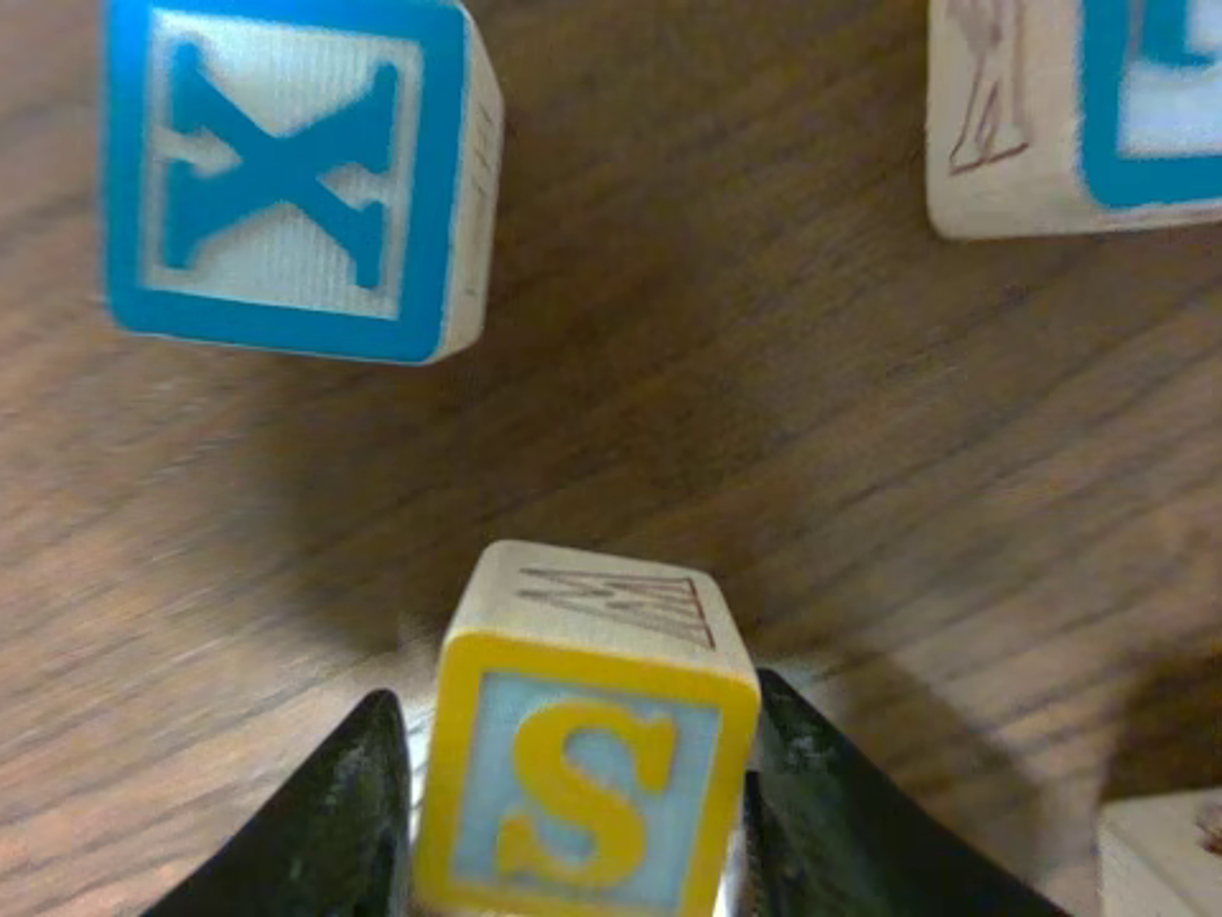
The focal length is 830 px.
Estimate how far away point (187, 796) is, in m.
0.114
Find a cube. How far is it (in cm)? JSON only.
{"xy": [596, 701], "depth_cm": 7.6}
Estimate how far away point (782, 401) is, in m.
0.100
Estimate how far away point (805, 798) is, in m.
0.073
